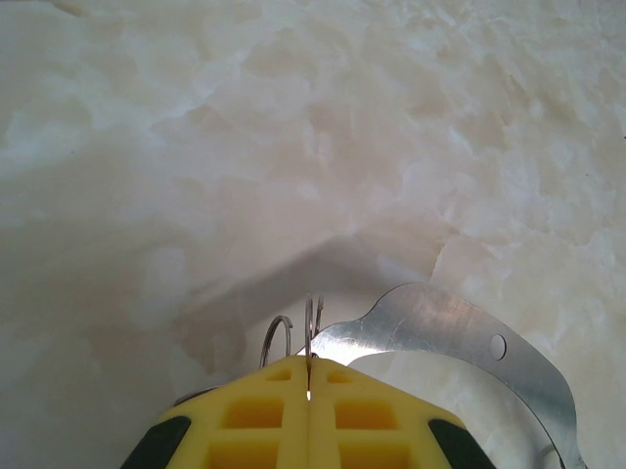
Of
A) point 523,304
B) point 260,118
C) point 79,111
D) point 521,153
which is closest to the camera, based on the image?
point 79,111

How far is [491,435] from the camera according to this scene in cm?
15.3

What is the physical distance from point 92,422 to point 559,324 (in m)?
0.20

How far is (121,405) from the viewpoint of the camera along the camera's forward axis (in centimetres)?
10.6

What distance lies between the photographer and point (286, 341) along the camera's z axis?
129 mm

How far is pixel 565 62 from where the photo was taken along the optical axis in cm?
26.8

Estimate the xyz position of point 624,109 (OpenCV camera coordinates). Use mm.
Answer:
(238, -96, 284)

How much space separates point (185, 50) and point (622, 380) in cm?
25.9

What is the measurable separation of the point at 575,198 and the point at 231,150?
0.20 m

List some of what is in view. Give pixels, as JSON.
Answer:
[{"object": "curved metal band", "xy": [460, 328]}]

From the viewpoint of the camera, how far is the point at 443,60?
210 millimetres

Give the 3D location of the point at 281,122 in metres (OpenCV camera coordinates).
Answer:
(-0.010, -0.046, 0.154)

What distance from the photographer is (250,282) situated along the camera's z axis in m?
0.13

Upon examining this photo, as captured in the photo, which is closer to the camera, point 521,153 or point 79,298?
point 79,298

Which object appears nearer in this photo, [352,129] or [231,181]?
[231,181]

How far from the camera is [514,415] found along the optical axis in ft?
0.53

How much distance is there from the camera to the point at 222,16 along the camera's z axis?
0.16 m

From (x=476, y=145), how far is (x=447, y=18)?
8.3cm
